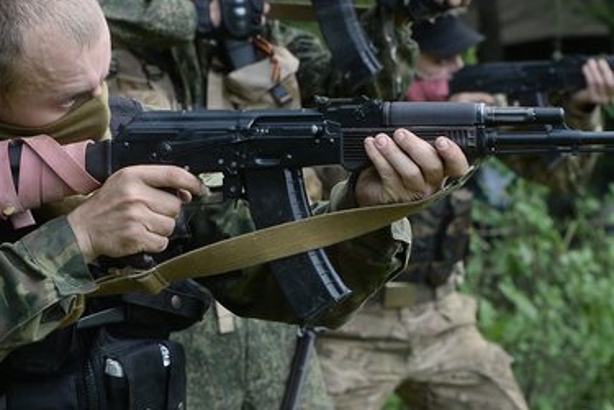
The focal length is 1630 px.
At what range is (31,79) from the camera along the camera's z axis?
2.56 meters

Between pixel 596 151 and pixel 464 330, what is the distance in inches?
77.1

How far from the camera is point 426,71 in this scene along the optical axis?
17.2 ft

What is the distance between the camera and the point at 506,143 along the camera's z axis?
2.70 m

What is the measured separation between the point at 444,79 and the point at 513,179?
6.57 feet

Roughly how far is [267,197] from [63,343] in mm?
454

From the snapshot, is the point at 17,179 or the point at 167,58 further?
the point at 167,58

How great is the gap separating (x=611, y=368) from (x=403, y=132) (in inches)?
199

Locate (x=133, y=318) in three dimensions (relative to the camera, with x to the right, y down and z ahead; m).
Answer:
(-0.29, 0.19, 2.73)

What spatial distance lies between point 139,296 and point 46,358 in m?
0.24

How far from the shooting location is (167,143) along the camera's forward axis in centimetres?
270

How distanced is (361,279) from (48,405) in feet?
2.10

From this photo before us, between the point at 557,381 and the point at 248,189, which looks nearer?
the point at 248,189

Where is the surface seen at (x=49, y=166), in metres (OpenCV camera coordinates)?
(-0.40, -0.06, 2.56)

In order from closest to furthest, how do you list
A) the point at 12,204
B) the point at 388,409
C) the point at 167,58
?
the point at 12,204
the point at 167,58
the point at 388,409

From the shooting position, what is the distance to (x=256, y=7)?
4138 mm

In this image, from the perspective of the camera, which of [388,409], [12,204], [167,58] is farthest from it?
[388,409]

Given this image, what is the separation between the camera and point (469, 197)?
16.3 ft

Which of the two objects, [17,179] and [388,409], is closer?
[17,179]

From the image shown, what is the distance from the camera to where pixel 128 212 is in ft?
8.11

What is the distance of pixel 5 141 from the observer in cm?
254

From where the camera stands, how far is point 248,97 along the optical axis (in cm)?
411

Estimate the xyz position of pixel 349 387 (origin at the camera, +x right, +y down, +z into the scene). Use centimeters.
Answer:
(12, 52, 460)
